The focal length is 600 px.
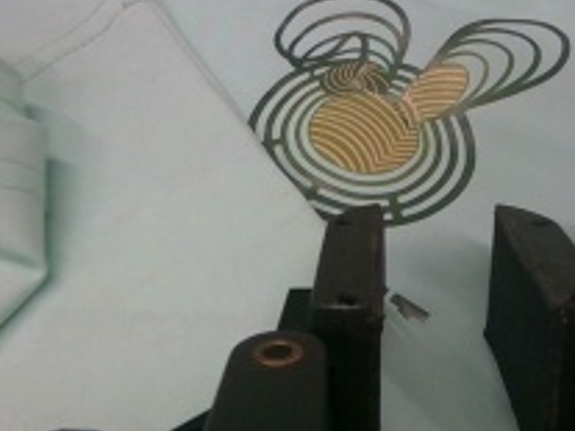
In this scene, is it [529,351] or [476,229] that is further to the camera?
[476,229]

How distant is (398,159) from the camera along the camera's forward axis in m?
0.130

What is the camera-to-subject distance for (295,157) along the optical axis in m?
0.136

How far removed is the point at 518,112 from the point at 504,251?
0.184ft

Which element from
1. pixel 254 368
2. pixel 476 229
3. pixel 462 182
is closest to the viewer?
pixel 254 368

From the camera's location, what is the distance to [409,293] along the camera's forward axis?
3.91 inches

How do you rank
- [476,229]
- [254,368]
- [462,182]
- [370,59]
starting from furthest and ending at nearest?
[370,59] → [462,182] → [476,229] → [254,368]

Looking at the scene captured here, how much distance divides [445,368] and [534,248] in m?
0.025

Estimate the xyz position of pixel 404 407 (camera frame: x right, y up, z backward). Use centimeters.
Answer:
(1.8, -2.9, -9.0)

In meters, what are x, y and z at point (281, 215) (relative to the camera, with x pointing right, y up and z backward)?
(-0.001, 0.000, -0.114)

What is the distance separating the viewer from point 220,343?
102 mm

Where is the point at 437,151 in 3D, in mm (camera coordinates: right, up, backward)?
(33, 14, -129)

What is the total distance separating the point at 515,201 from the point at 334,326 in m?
0.051

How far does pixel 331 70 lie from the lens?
0.479ft

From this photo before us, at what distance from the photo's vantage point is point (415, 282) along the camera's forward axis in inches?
3.94

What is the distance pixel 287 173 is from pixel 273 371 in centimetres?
7.2

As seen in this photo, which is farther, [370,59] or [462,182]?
[370,59]

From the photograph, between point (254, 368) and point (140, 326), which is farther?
point (140, 326)

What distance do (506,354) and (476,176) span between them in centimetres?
5.0

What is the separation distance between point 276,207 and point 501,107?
0.187 ft

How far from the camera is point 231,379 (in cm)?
6.6

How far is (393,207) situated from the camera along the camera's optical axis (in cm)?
12.4

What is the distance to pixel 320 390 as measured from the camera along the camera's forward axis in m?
0.063
